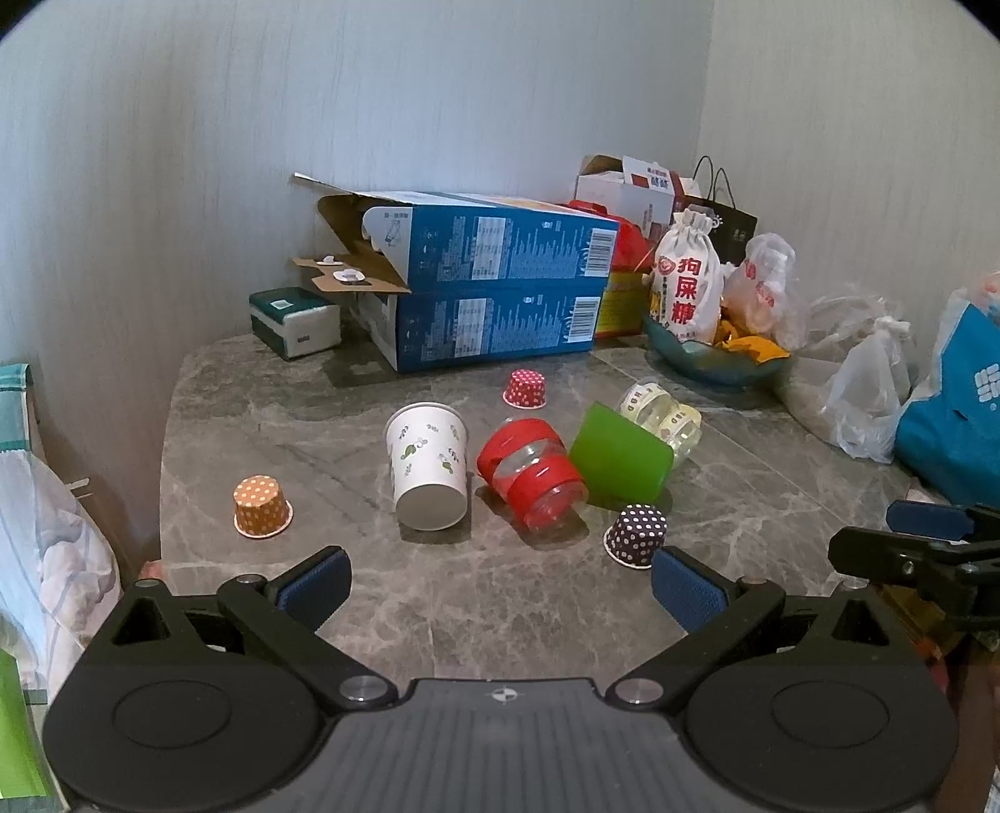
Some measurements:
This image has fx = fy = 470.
Q1. Tell me how wide the white paper cup at <427, 465> is. Answer in a sentence.
A1. Measured across, the white paper cup at <427, 465> comes to 0.056 m.

Q2. what depth is the marble table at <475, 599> at
Answer in a sentence.
A2. In this image, the depth of the marble table is roughly 0.295 m.

Q3. The length of the white paper cup at <427, 465> is what? Answer in a sentence.
A3. Along its longest axis, the white paper cup at <427, 465> measures 0.100 m.

Q4. Which is farther out, the dark dotted cupcake liner or the tissue pack? Answer in a sentence.
A4. Between the dark dotted cupcake liner and the tissue pack, the object deeper in the scene is the tissue pack.

Q5. How far off is the green cup at <623, 454> from whoever took this picture? Answer in a sentence.
A5. The estimated depth of the green cup at <623, 454> from the camera is 0.363 m.

